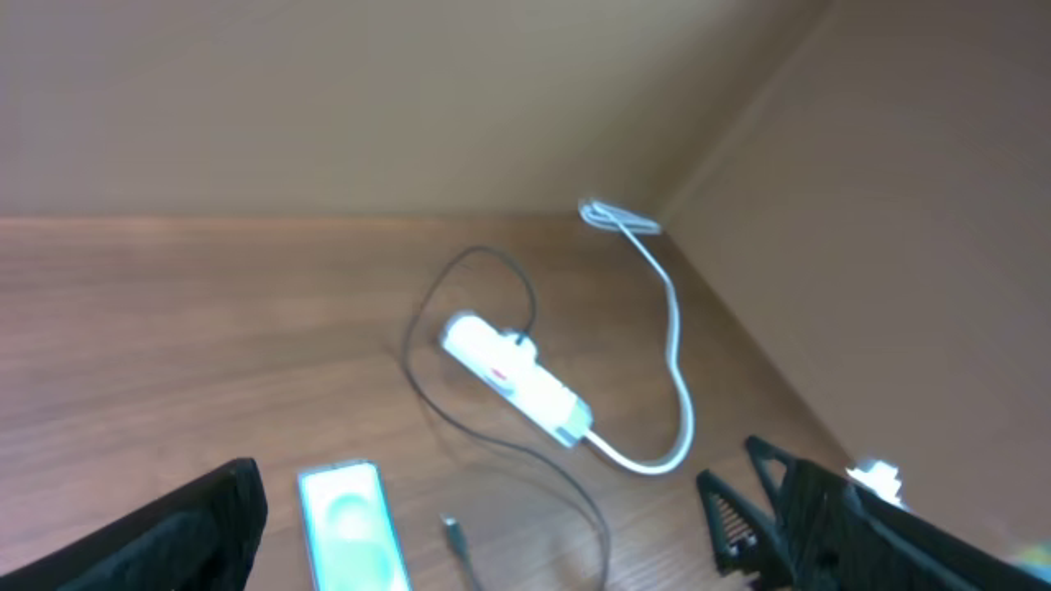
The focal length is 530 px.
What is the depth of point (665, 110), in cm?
90.9
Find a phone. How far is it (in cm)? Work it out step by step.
Pixel: (352, 536)
Edge pixels: (307, 538), (391, 523)
Span in the image = sqrt((391 - 307)**2 + (538 - 523)**2) = 85 px
Physical span ~ 7.1 cm
Distance = focal length * physical span / span in the image = 530 * 7.1 / 85 = 44.3 cm
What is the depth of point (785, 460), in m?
0.49
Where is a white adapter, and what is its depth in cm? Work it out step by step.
Pixel: (498, 353)
Edge pixels: (454, 317), (590, 428)
Span in the image = sqrt((590 - 454)**2 + (428 - 317)**2) = 176 px
Physical span ~ 21.6 cm
Distance = focal length * physical span / span in the image = 530 * 21.6 / 176 = 65.0 cm
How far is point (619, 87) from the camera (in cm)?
81.1
